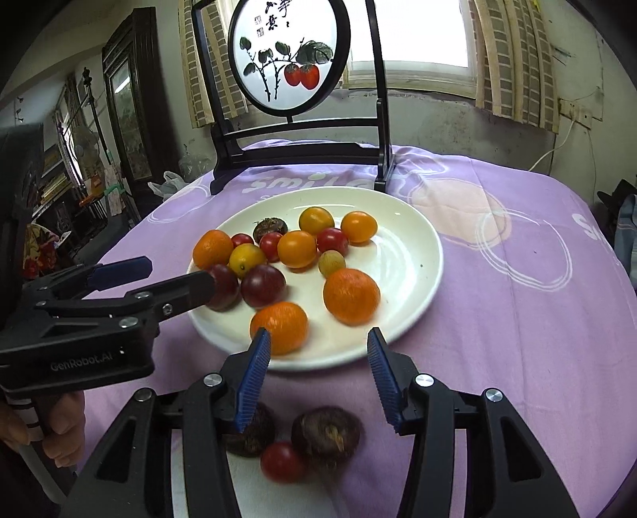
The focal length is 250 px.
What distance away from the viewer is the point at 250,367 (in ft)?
0.289

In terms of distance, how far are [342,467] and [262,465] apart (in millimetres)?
50

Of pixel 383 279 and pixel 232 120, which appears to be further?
pixel 232 120

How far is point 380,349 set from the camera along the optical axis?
0.330 feet

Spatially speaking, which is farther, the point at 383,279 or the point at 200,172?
the point at 200,172

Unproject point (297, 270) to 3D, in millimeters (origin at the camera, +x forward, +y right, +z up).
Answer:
(249, -22, 1)

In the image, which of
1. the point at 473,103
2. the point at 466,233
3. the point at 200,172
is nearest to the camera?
the point at 466,233

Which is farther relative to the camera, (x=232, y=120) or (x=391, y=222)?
(x=232, y=120)

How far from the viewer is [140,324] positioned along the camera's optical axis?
66mm

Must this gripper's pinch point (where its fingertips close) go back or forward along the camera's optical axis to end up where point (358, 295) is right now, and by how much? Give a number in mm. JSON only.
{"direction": "forward", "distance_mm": 44}

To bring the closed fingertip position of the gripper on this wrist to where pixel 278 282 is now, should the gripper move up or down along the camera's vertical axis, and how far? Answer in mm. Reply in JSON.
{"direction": "up", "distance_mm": 28}

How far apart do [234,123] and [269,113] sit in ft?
2.952

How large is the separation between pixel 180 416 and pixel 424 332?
0.179 metres

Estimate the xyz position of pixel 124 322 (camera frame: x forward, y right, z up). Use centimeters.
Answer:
(6.5, -6.9, -1.8)

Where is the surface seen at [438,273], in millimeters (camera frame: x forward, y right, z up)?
(179, 94, -2)

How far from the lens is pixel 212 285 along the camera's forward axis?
0.126 m

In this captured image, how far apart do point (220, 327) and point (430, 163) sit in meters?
0.440

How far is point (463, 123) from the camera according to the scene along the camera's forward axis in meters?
0.701

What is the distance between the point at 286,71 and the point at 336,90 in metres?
0.655

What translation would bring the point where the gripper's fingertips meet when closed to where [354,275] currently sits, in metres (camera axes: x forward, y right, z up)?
(0.053, 0.024, 0.034)

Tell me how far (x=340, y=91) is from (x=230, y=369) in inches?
41.75

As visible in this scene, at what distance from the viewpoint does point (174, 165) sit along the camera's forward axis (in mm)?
1275

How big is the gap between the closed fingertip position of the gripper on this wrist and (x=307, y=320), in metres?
0.043

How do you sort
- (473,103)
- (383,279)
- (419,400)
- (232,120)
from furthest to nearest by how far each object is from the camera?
(232,120) > (473,103) > (383,279) > (419,400)

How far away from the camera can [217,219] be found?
0.359m

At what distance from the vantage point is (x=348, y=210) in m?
0.301

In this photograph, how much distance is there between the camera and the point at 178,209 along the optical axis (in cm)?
41.5
